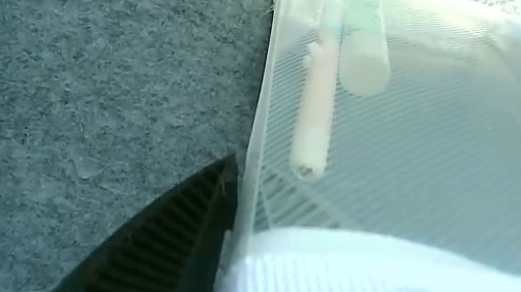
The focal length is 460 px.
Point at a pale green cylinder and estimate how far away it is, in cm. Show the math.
Position in the image: (365, 43)
Edges: (341, 42), (386, 42)
Apparent size = 386 - 341 = 45 px
True size: about 1.8 cm
Depth = focal length * true size / apparent size = 460 * 1.8 / 45 = 18.4 cm
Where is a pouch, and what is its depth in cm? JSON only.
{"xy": [417, 133], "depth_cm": 18.0}
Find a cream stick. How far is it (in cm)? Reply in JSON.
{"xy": [315, 112], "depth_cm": 16.8}
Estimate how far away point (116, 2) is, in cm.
23.8
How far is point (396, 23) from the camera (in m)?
0.192
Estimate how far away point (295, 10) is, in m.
0.204
